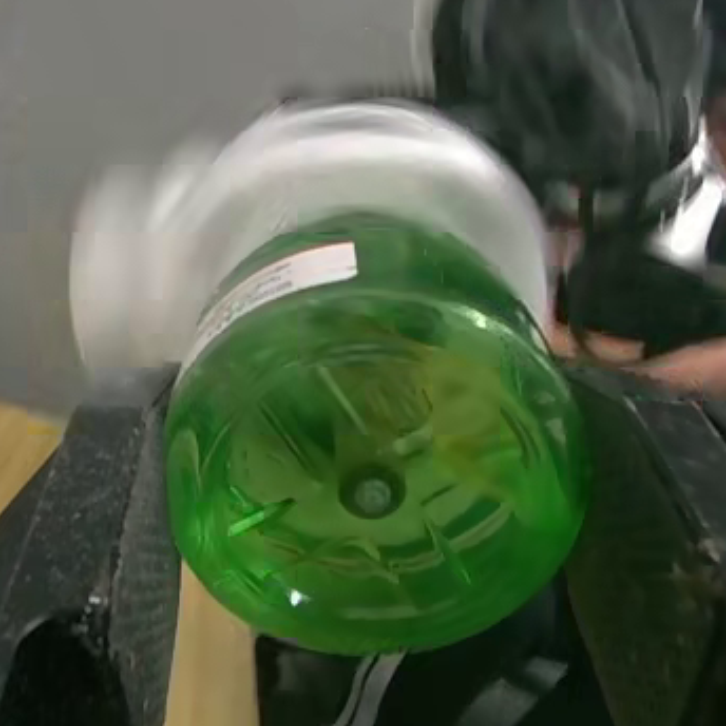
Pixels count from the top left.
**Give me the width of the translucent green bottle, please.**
3.9 cm.

